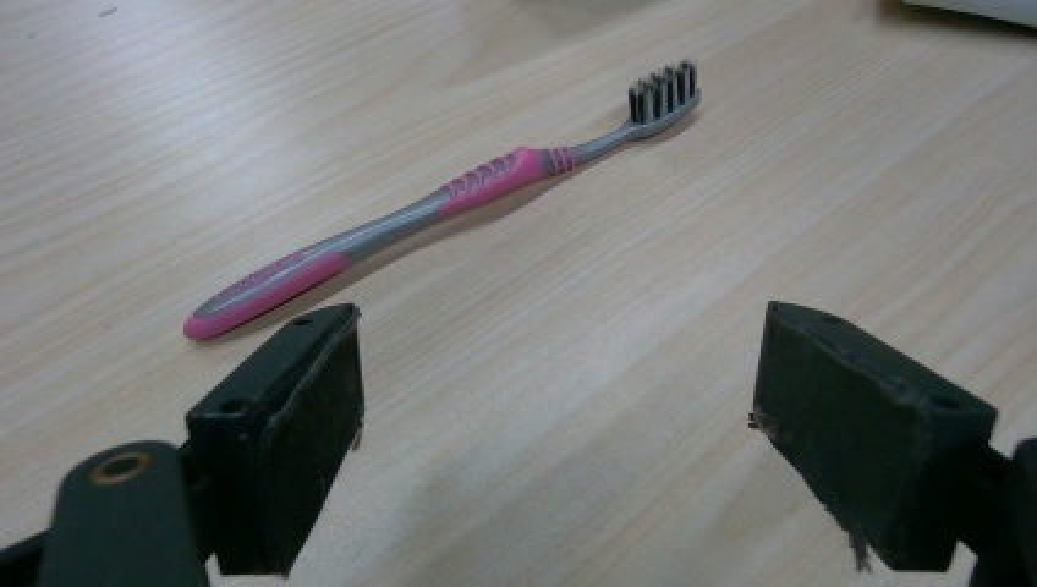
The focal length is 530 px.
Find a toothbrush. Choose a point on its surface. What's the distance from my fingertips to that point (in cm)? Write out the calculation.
Where the fingertips would meet: pixel (564, 329), depth: about 11.4 cm
Toothbrush: pixel (453, 204), depth: about 16.5 cm
Ahead = object depth - fingertip depth = 16.5 - 11.4 = 5.1 cm
Right of the fingertips: about -3.0 cm
Down from the fingertips: about -3.5 cm
Distance = sqrt(ahead^2 + right^2 + down^2) = sqrt(5.1^2 + (-3.0)^2 + (-3.5)^2) = 6.9 cm
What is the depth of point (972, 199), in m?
0.173
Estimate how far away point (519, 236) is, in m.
0.169
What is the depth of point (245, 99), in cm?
21.1
